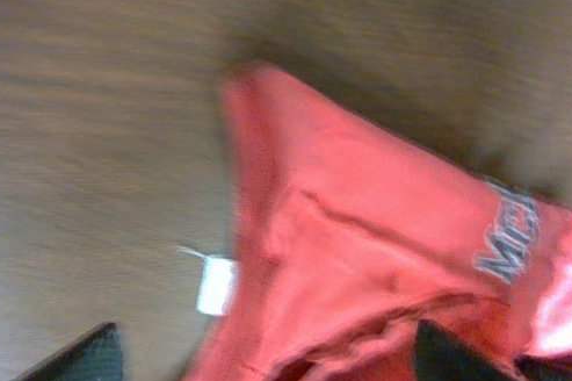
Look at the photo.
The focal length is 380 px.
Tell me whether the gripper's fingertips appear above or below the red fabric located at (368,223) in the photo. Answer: below
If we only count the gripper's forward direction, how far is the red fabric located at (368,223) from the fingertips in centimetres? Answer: 10.0
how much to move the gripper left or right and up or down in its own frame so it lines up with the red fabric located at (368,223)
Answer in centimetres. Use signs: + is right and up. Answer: [+5.0, -2.0]
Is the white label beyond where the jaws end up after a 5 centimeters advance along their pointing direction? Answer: yes
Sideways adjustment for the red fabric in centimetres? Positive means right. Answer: +5.0
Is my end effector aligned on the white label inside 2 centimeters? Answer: no
